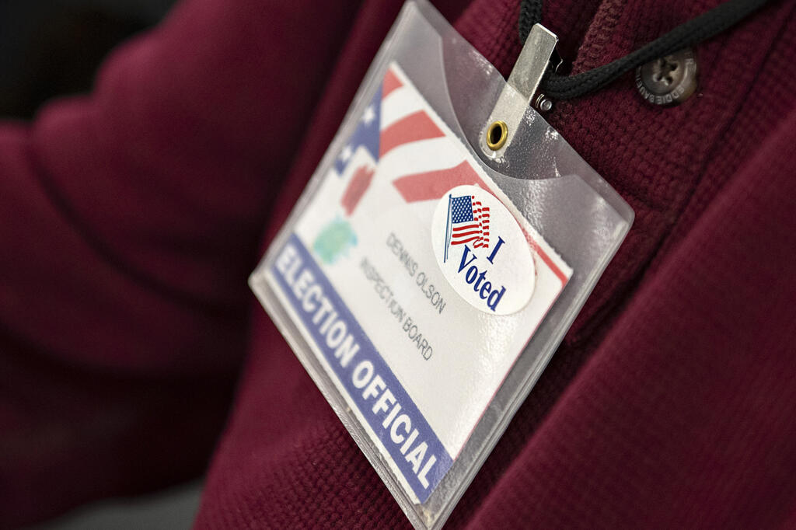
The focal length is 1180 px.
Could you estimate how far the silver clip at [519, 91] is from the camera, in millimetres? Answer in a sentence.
The distance between the lens and the silver clip at [519, 91] is 325 millimetres.
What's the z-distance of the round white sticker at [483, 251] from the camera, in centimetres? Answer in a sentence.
The distance from the camera to the round white sticker at [483, 251] is 32.1 centimetres.
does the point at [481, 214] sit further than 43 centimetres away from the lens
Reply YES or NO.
NO
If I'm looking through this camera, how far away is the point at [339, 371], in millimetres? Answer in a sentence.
The camera is separated from the point at [339, 371] by 357 millimetres.
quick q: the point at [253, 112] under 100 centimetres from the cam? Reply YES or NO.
YES
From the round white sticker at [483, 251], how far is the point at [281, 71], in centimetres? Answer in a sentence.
The distance separating the round white sticker at [483, 251] and the point at [281, 71] is roughly 14.3 centimetres.
